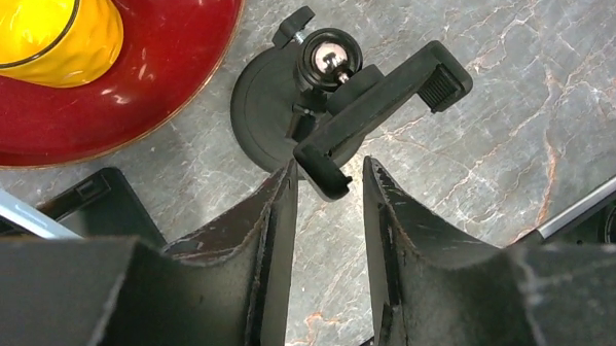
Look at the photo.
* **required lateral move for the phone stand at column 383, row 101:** right
